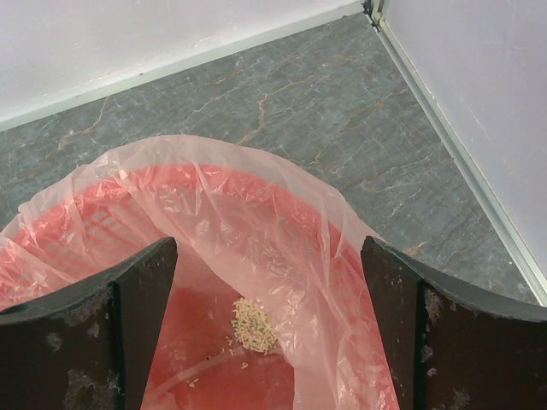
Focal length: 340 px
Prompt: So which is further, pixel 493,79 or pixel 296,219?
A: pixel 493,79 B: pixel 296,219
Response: A

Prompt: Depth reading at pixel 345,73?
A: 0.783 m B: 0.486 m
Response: B

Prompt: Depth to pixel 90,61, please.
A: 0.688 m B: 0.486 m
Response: B

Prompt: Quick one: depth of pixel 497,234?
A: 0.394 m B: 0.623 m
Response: A

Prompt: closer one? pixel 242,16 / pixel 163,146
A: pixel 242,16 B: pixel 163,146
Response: B

